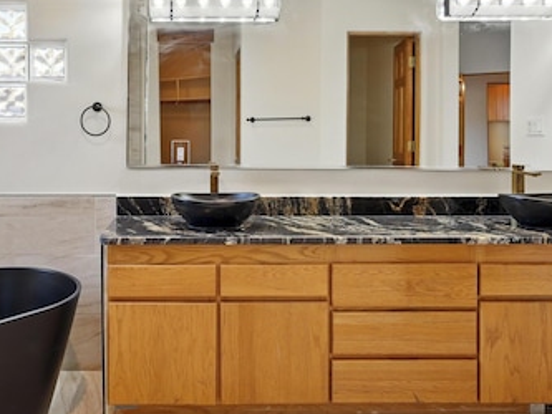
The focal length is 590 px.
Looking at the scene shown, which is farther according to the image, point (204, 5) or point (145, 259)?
point (204, 5)

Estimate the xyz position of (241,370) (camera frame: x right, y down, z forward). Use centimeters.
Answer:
(-16, 70, 264)

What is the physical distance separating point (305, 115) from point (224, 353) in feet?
4.26

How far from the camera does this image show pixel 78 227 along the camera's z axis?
10.0 ft

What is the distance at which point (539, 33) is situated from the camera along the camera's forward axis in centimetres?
332

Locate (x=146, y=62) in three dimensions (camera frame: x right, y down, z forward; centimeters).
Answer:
(-69, -77, 302)

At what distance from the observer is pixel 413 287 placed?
2714 mm

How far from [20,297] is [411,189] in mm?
2105

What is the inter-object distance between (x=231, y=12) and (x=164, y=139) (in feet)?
2.51

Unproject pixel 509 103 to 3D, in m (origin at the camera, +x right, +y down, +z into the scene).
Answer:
(1.25, -0.57, 3.34)

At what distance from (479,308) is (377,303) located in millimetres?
451

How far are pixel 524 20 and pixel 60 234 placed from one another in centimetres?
274

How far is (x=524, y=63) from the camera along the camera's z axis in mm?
3326

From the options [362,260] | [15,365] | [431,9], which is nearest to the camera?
[15,365]

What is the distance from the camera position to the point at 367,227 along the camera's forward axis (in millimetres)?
2874

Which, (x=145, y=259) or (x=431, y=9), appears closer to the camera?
(x=145, y=259)

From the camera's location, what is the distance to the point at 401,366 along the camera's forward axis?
2735mm

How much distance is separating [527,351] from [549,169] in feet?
3.56

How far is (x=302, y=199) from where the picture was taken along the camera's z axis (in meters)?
3.22

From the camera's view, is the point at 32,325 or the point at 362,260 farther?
the point at 362,260

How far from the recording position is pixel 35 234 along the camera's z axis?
303 centimetres

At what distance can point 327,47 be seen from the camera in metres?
3.13

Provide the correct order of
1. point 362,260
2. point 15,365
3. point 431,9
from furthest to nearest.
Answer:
point 431,9, point 362,260, point 15,365
